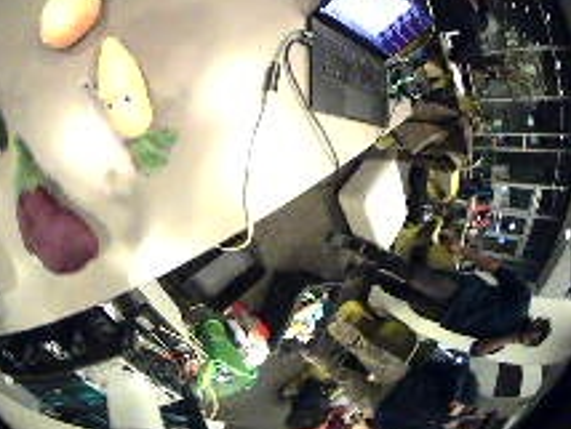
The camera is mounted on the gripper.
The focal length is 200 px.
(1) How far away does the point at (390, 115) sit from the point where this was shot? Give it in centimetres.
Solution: 61.0 centimeters
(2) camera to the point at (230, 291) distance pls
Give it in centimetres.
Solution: 110.9 centimeters
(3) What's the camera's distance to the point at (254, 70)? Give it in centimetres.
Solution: 31.0 centimeters
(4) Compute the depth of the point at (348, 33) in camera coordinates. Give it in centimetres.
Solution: 40.5 centimeters
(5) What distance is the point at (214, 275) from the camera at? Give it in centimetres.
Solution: 108.0 centimeters
